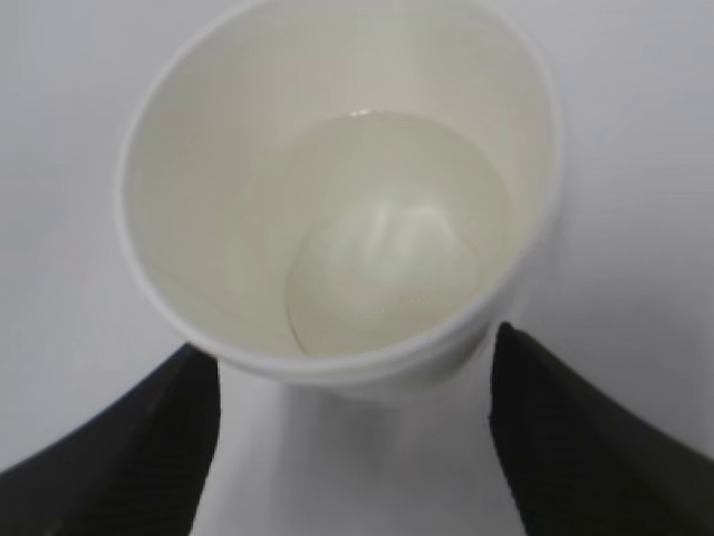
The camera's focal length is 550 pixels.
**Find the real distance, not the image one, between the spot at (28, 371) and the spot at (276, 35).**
Around 14.6 cm, point to point.

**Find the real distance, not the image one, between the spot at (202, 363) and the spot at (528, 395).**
Around 6.5 cm, point to point.

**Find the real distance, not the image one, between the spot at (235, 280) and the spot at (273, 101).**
Around 4.2 cm, point to point.

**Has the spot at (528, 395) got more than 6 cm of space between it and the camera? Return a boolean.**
true

